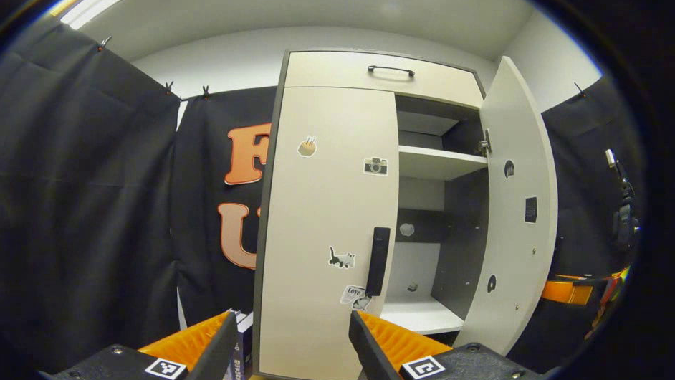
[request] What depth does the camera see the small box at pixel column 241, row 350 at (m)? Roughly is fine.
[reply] Depth: 0.44 m.
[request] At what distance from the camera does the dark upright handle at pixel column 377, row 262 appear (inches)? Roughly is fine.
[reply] That's 16 in.
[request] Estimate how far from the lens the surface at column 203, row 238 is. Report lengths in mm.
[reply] I'd say 1052 mm.
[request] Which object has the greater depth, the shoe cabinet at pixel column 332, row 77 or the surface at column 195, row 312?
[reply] The surface at column 195, row 312 sits farther back.
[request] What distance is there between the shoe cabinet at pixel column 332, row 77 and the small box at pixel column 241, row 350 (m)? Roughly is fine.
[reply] About 0.85 m.
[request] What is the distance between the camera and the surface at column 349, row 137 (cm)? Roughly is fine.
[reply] I'd estimate 47 cm.
